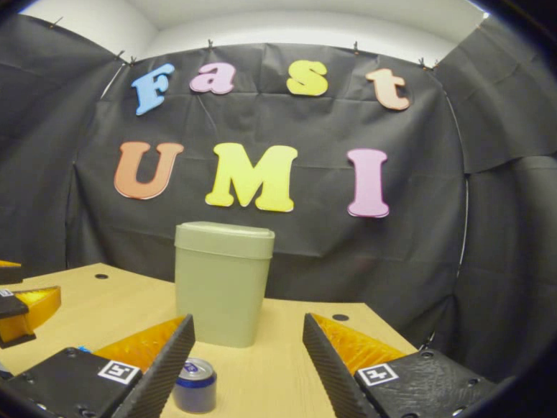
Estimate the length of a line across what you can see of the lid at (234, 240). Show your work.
Actual size ≈ 19.5 cm
Edges: (175, 233), (272, 245)
Apparent size = √((272 − 175)² + (245 − 233)²) = 98 px
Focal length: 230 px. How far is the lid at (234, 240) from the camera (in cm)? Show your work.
Distance = focal length × actual size ÷ apparent size = 230 × 19.5 ÷ 98 = 45.8 cm
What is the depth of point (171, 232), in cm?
89.7
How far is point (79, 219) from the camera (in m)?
0.885
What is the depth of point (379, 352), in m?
0.082
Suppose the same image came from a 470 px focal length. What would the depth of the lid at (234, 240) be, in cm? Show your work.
Distance = focal length × actual size ÷ apparent size = 470 × 19.5 ÷ 98 = 93.5 cm
